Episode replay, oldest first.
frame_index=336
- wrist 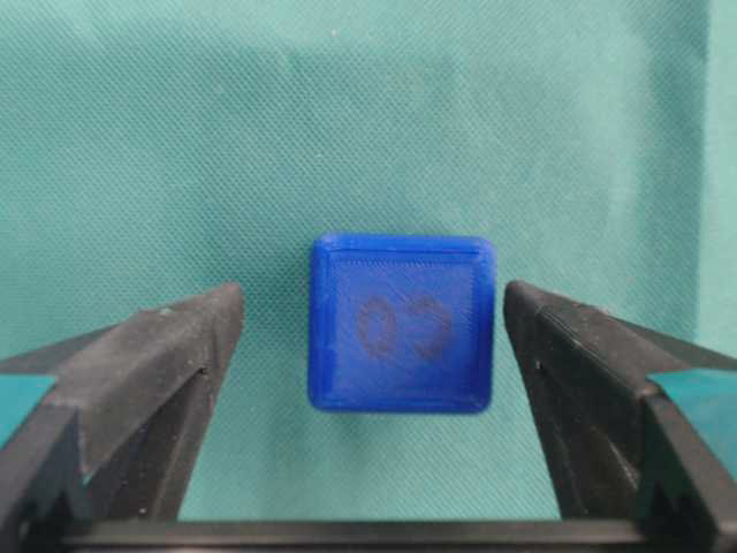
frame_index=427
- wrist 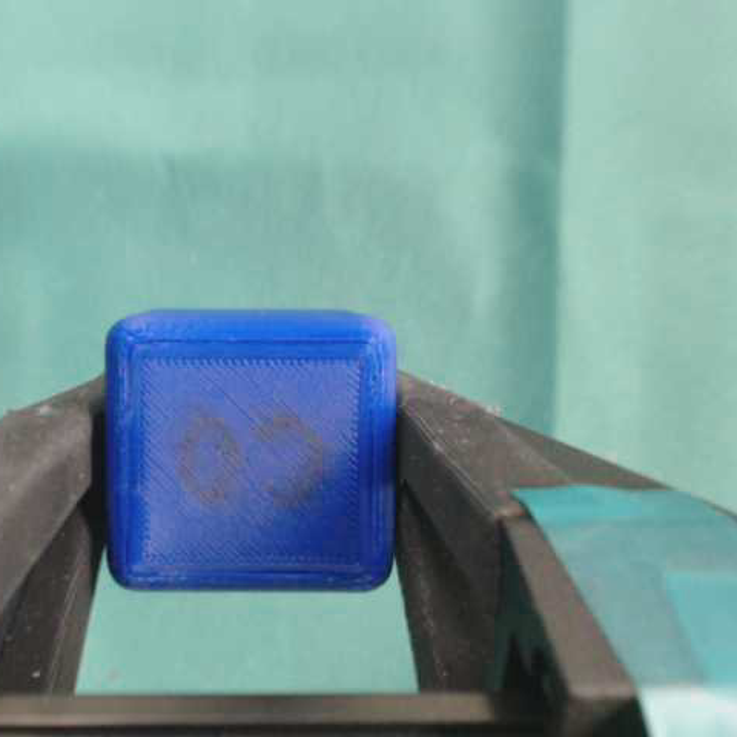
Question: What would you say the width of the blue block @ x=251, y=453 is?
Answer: 39 millimetres

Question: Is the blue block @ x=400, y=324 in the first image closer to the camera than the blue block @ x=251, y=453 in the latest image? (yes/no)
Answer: no

